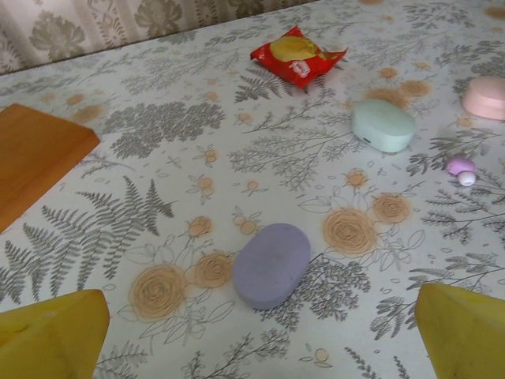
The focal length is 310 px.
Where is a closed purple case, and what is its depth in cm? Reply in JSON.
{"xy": [271, 264], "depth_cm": 19.5}
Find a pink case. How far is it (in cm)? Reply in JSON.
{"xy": [485, 96], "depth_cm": 28.9}
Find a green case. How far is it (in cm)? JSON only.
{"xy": [383, 125], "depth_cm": 27.1}
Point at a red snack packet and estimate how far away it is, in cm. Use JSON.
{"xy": [297, 57], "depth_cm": 34.7}
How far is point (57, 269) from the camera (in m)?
0.231
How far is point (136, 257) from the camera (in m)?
0.233
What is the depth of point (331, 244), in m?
0.230
